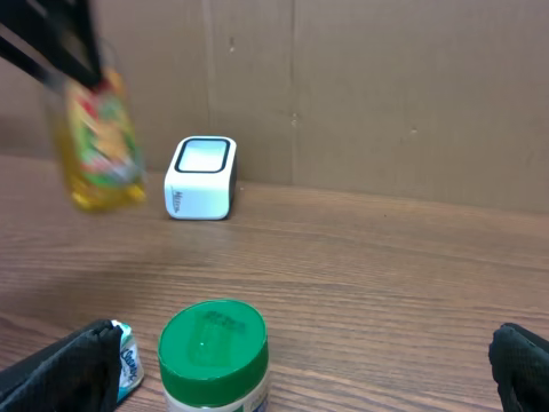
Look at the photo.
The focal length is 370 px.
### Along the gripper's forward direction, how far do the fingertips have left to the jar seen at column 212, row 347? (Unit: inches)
3.5

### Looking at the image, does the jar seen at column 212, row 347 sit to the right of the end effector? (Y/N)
N.

